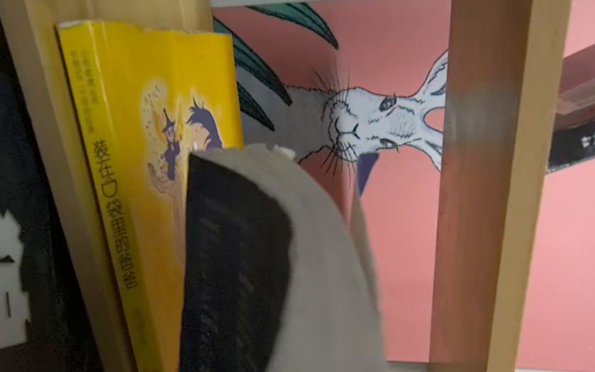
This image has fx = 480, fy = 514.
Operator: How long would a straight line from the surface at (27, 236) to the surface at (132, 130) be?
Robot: roughly 5.8 cm
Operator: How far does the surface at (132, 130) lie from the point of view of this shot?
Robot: 21.0 cm from the camera.
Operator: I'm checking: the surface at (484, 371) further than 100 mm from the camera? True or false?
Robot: true
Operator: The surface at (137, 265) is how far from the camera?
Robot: Approximately 20.5 cm.
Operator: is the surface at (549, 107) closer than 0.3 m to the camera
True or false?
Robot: true
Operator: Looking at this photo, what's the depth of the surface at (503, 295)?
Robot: About 17.6 cm from the camera.
